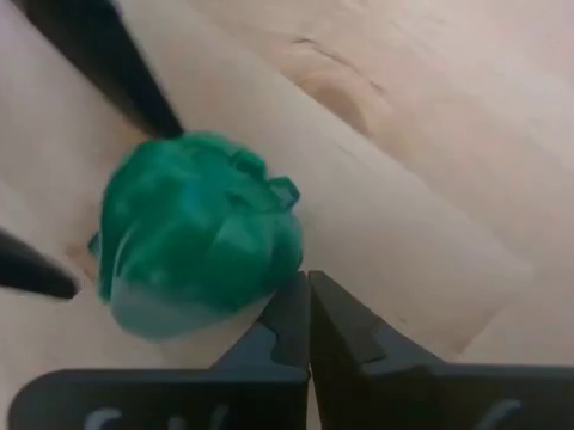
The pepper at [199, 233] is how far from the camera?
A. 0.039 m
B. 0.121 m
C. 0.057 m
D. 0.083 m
D.

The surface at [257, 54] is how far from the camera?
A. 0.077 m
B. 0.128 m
B.

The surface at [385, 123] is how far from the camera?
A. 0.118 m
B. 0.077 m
A.

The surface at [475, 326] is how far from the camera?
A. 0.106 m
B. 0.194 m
A.

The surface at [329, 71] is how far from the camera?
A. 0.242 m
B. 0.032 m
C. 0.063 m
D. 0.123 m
D.

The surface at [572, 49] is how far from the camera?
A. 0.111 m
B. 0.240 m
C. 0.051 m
A.

